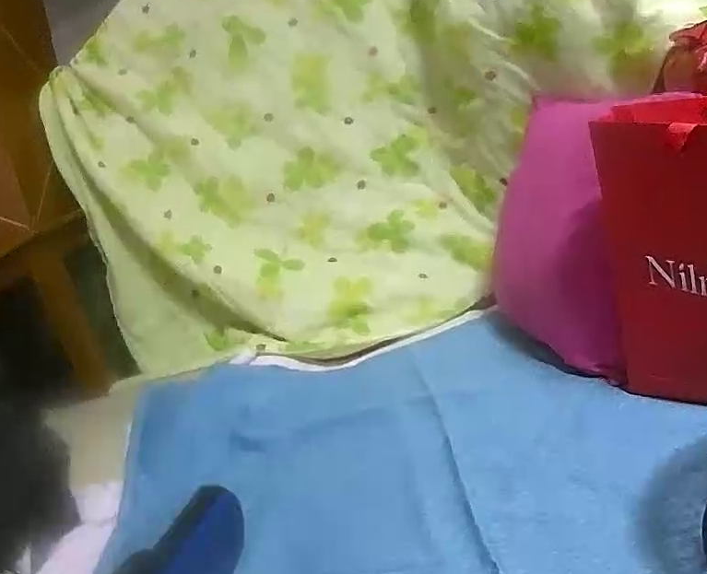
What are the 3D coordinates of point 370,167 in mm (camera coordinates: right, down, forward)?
(31, -262, 1222)

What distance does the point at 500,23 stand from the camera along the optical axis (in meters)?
0.886

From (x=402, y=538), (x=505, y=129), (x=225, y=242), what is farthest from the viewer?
(x=225, y=242)

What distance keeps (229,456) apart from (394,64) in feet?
2.825

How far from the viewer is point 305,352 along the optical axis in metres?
1.061

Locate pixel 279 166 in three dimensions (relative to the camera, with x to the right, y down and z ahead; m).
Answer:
(-0.168, -0.265, 1.225)

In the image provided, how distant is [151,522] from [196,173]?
75.6 centimetres

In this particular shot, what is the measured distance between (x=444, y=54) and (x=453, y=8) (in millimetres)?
109

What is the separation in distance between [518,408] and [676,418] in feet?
0.663

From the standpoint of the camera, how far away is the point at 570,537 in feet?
1.463

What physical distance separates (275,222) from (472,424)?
70.1 cm

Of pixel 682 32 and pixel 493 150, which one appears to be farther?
pixel 493 150

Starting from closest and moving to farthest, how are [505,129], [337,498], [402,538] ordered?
[402,538] < [337,498] < [505,129]

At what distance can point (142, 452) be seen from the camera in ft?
2.847

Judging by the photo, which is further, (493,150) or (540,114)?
(493,150)

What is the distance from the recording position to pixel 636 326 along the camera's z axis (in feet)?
1.829

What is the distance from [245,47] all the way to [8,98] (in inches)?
22.34

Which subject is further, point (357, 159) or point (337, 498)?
point (357, 159)

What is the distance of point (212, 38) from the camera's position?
1.181 meters

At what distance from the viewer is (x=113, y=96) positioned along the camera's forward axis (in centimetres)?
119.8

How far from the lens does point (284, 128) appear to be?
1.213 m

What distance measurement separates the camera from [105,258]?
4.178 feet

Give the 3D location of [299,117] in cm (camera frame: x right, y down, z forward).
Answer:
(-12.9, -37.2, 120.8)
